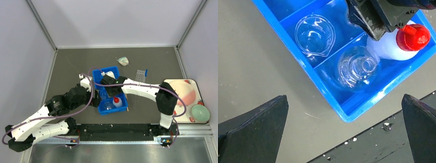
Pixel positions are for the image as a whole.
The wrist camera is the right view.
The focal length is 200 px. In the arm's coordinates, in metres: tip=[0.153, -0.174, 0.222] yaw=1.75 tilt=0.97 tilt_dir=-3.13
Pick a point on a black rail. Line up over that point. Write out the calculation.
Black rail: pixel (391, 156)
Where the gripper would land: (323, 95)
Gap right in the picture ≈ 0.140 m
Gap up in the picture ≈ -0.119 m
Picture right, in the arm's axes = (cos(yaw), sin(yaw)) = (cos(1.75), sin(1.75)) = (-0.178, 0.984)
Picture up, in the arm's axes = (-sin(yaw), cos(yaw)) = (-0.984, -0.178)
Move = gap right × picture right + gap up × picture up = 0.140 × (-0.178, 0.984) + (-0.119) × (-0.984, -0.178) = (0.092, 0.159) m
New position = tip + move = (0.153, -0.174) + (0.092, 0.159) = (0.245, -0.015) m
Length of the move = √(0.092² + 0.159²) = 0.184 m
Already lined up (within 0.02 m)? 0.184 ≥ 0.02, so no
